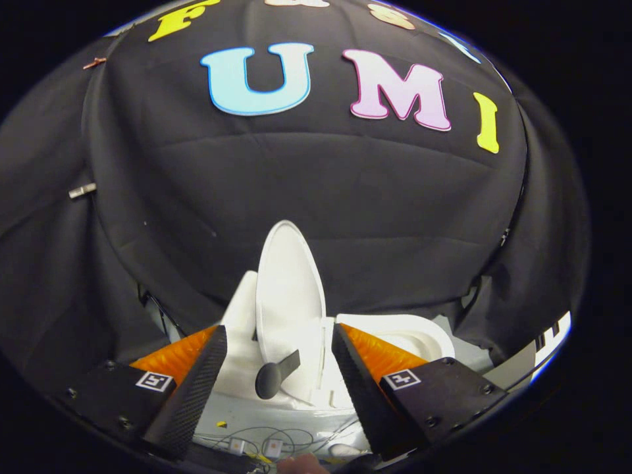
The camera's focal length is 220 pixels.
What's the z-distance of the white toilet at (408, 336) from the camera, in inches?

24.9

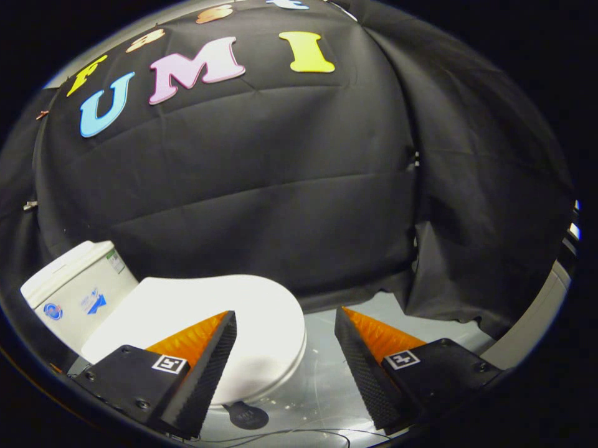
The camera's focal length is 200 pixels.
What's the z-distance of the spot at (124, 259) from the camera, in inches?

23.8

